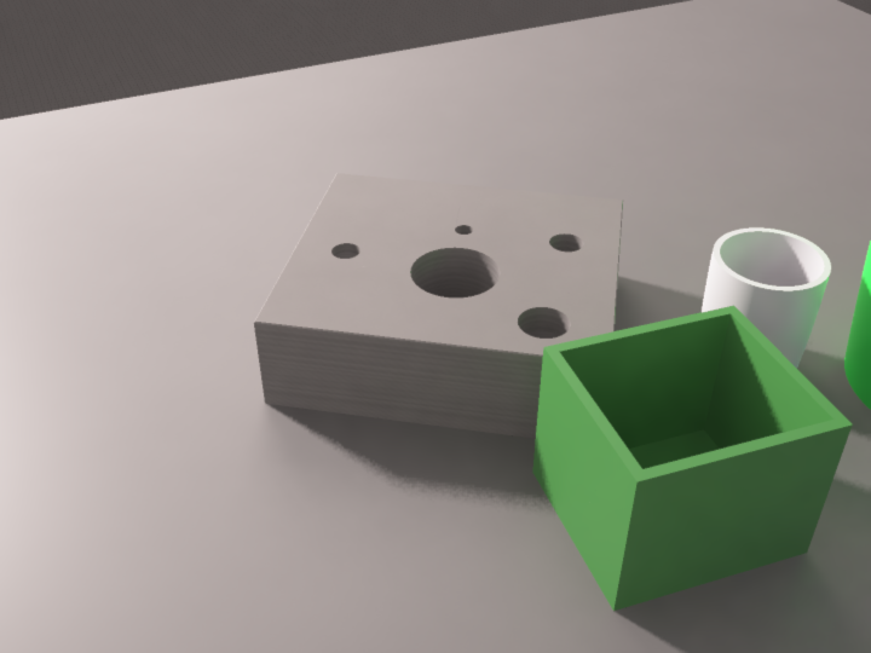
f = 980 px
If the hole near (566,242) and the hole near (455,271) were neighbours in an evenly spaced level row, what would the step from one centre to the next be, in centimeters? 5 centimetres
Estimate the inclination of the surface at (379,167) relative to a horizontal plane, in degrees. 0 deg
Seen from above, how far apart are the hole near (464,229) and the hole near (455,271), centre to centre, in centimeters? 3 centimetres
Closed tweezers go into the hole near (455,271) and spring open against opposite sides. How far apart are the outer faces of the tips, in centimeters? 4 centimetres
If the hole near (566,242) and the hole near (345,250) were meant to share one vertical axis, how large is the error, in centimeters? 10 centimetres
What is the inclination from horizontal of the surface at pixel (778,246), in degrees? 90 deg
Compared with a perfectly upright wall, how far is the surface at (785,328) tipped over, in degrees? 1 deg
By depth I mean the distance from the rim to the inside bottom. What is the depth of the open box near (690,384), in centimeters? 6 centimetres
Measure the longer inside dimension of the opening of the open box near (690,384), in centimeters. 7 centimetres
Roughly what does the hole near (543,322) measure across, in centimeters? 2 centimetres
